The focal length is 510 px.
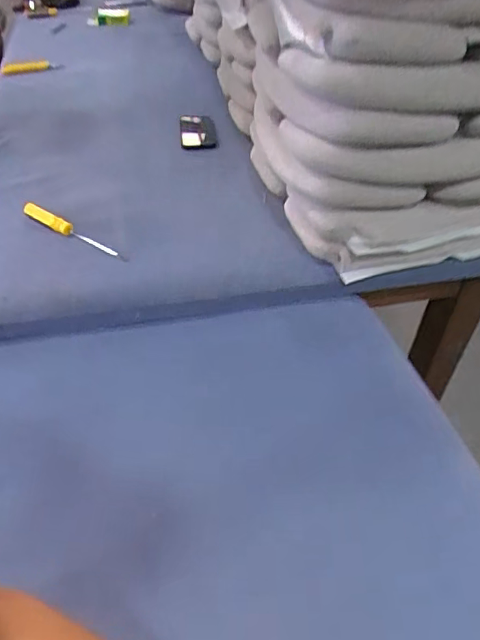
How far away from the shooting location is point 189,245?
3.856 ft

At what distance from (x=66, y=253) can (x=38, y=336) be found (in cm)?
20.4

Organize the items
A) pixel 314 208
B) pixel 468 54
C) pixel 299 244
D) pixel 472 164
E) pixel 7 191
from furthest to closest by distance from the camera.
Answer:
pixel 7 191 > pixel 299 244 > pixel 314 208 > pixel 472 164 > pixel 468 54

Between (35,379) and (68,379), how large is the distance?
48 millimetres

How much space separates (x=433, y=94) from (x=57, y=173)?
0.821 m

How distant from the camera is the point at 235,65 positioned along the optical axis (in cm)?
132.6

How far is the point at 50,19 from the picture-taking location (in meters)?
2.298

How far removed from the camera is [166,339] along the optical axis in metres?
0.827

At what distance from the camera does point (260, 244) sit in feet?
3.554

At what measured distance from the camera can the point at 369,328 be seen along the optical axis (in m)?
0.869

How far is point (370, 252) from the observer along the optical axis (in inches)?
33.14

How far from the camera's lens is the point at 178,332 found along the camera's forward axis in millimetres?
833

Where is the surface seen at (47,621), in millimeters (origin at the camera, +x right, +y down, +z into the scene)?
(-116, 181, 308)

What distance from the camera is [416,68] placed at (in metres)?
0.643

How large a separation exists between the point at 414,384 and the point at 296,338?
19.6 cm

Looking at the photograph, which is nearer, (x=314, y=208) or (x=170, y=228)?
(x=314, y=208)

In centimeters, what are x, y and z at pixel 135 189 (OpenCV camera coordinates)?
(-22.4, -28.1, 110.1)

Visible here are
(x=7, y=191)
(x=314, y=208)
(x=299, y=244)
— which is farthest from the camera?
(x=7, y=191)

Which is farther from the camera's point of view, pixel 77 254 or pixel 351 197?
pixel 77 254

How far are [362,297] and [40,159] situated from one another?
2.638 ft

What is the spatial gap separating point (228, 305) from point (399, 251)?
301 millimetres

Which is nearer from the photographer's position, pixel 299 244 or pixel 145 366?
pixel 145 366

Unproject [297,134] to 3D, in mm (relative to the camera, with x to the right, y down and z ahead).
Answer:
(91, -295, 814)
